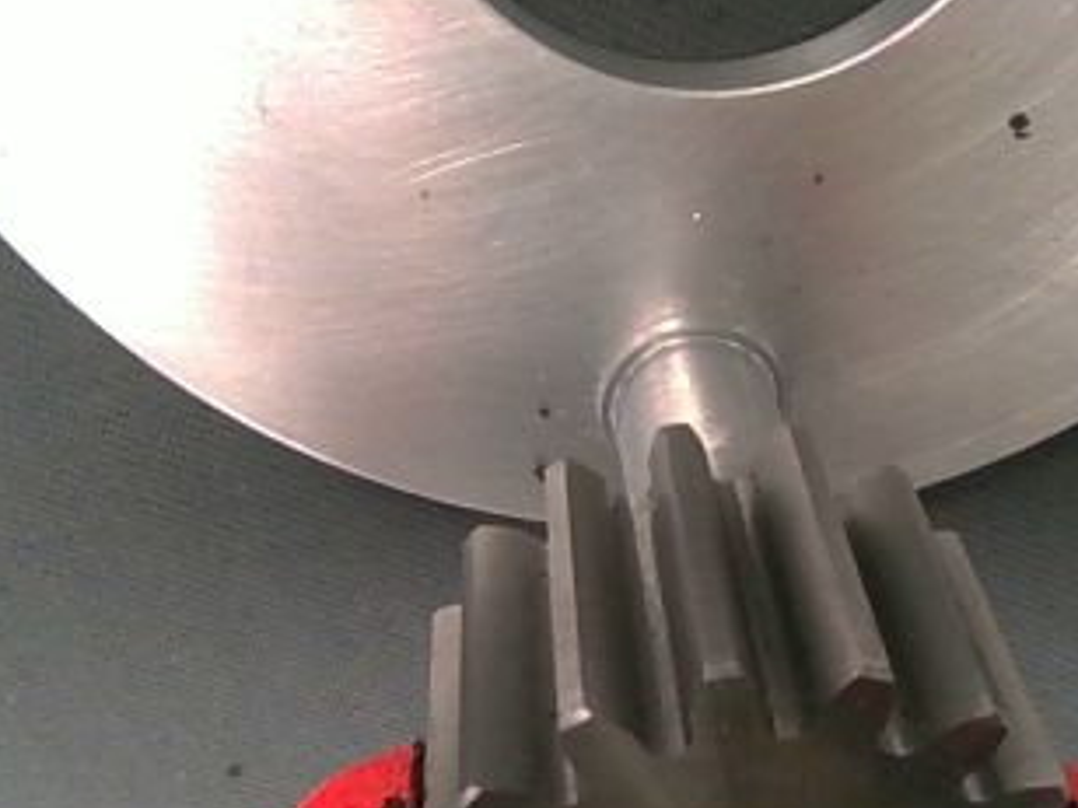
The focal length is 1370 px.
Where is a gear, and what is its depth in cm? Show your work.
Pixel: (743, 771)
Endpoints: (428, 753), (1051, 753)
Size in pixels = 1051 - 428 = 623 px
Actual size: about 3.8 cm
Distance from the camera = focal length * actual size / size in pixels = 1370 * 3.8 / 623 = 8.4 cm
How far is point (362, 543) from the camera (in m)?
0.138
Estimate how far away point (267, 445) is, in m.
0.130
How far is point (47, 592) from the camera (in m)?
0.139
